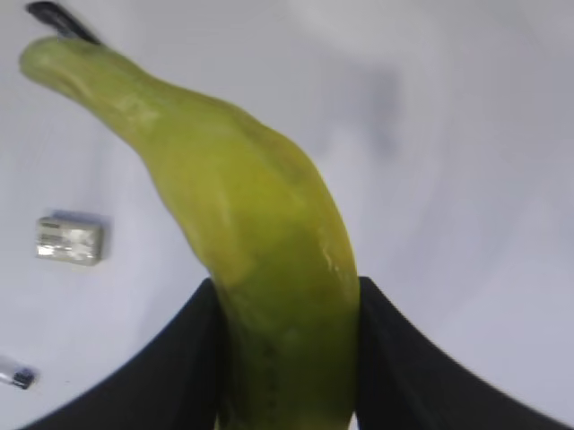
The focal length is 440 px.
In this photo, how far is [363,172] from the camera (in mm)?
246

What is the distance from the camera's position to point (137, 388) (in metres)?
0.070

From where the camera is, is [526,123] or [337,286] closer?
[337,286]

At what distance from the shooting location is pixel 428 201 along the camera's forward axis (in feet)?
0.807

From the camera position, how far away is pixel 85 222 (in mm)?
256

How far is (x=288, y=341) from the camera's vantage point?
90mm

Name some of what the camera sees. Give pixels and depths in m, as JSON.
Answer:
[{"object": "yellow banana", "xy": [242, 188], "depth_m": 0.087}, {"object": "small eraser", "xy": [68, 242], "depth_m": 0.257}]

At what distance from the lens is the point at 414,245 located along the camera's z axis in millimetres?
249

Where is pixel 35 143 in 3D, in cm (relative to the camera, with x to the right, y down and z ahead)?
(-14.4, -3.1, 25.3)

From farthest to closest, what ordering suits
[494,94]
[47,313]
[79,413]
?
1. [47,313]
2. [494,94]
3. [79,413]

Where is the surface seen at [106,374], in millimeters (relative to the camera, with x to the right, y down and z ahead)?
(-108, 105, 264)

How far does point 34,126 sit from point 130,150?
0.183 ft

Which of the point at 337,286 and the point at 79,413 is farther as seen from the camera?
the point at 337,286

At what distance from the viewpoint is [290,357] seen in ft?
0.298

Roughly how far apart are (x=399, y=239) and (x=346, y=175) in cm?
4.7

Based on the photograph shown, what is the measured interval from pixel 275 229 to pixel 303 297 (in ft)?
0.050

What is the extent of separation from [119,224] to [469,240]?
199 millimetres

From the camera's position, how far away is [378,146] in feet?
0.802
